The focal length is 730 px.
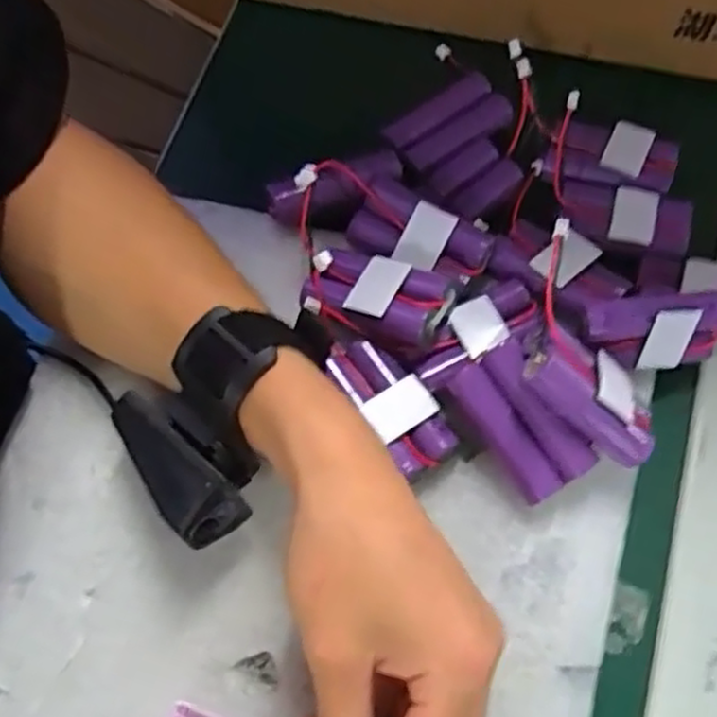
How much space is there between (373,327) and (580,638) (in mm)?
160

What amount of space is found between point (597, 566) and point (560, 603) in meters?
0.02

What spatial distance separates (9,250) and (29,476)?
9.7 cm

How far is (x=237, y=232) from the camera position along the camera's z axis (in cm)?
37.5

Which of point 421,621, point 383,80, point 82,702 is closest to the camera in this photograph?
point 421,621

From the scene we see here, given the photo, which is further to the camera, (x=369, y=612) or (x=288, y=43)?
(x=288, y=43)

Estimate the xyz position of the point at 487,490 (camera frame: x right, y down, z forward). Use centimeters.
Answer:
(5.9, 6.1, 31.8)

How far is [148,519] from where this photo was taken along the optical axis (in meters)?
0.32

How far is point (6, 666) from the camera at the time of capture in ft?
0.95

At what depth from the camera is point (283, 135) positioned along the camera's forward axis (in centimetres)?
47.2

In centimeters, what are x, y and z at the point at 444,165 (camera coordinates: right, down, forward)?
(4.5, -9.4, 38.3)

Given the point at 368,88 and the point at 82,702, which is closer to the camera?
the point at 82,702

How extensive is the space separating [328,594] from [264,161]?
32.5 cm

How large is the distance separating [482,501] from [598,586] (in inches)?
2.40

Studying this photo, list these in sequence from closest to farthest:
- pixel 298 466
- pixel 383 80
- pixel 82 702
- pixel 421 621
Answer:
pixel 421 621, pixel 298 466, pixel 82 702, pixel 383 80

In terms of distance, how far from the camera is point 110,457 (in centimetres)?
33.0

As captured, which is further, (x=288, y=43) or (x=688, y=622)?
(x=288, y=43)

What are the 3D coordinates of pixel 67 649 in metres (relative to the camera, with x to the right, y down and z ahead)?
(-0.118, 0.121, 0.292)

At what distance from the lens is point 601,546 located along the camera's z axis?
0.30 m

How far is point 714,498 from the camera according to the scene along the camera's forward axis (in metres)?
0.32

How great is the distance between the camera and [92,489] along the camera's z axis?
12.75 inches

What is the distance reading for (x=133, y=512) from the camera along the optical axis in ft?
1.05

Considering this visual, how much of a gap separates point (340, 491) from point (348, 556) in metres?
0.02
